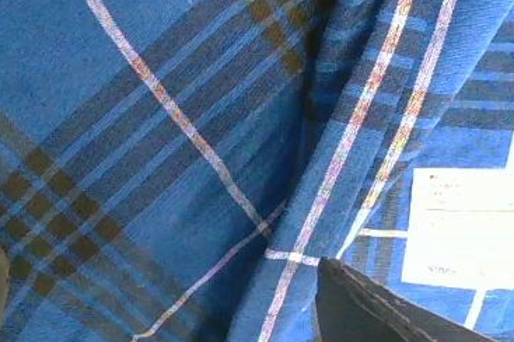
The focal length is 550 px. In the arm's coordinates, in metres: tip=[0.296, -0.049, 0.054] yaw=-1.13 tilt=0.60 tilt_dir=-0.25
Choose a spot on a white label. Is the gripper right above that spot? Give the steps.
White label: at (474, 229)
Where the gripper would land: (136, 233)
Offset right in the image ≈ 0.131 m
Offset up in the image ≈ -0.018 m
Image right, in the arm's axes = (cos(yaw), sin(yaw)) = (cos(-1.13), sin(-1.13)) = (0.427, -0.904)
Image up, in the arm's axes = (-sin(yaw), cos(yaw)) = (0.904, 0.427)
Move = offset right · image right + offset up · image up = 0.131 · (0.427, -0.904) + (-0.018) · (0.904, 0.427) = (0.040, -0.126) m
Goal = tip + move = (0.296, -0.049) + (0.040, -0.126) = (0.336, -0.175) m
Length of the move = √(0.040² + (-0.126)²) = 0.132 m
Lined up (within 0.02 m)? 0.132 ≥ 0.02, so no
